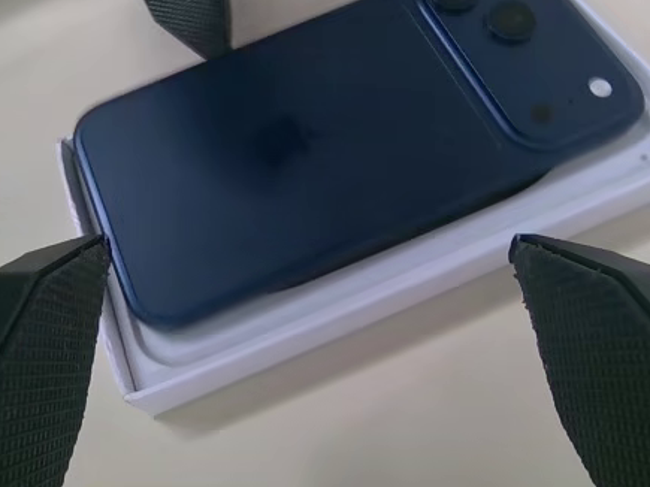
[request] Compared with the surface at (347,374), is the surface at (66,384) closer to the camera?
A: Yes
B: No
[reply] A
[request] I'm wondering how far the surface at (347,374) is from the surface at (516,208).
A: 13.5 cm
B: 3.2 cm
C: 6.6 cm
[reply] C
[request] What's the 3D distance the surface at (368,419) to the surface at (335,333)?
[reply] 2.3 cm
[request] Work out how far the surface at (333,404) is from the camera's viewpoint.
A: 8.5 cm
B: 15.1 cm
C: 4.7 cm
D: 27.1 cm
[reply] B
[request] Guess how far the surface at (368,419) is from the lens.
A: 14.9 cm
B: 23.9 cm
C: 38.2 cm
[reply] A
[request] The surface at (242,336): more than 25 cm from the lens or not?
A: Yes
B: No
[reply] B
